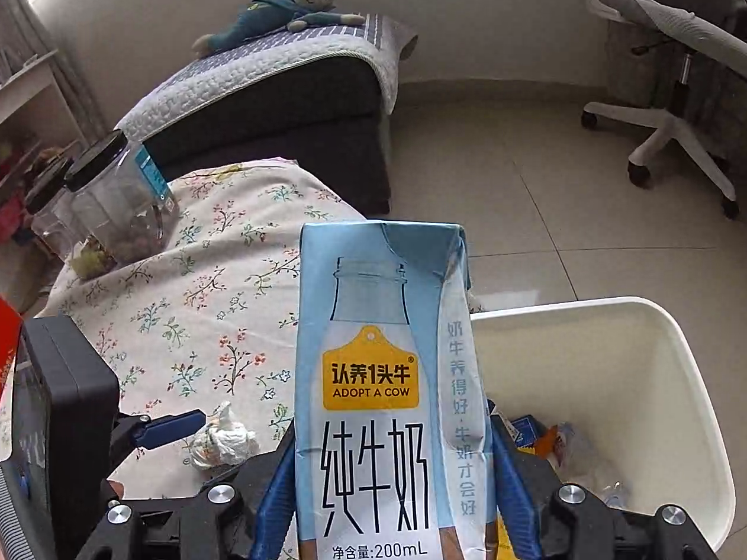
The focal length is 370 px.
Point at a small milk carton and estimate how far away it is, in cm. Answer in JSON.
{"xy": [397, 533], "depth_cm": 8.5}
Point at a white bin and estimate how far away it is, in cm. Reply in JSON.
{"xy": [614, 367], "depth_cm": 31.4}
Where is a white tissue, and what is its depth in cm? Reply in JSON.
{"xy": [222, 443], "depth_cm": 21.4}
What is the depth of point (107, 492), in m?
0.094
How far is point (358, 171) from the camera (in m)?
0.635
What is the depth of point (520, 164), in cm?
81.1
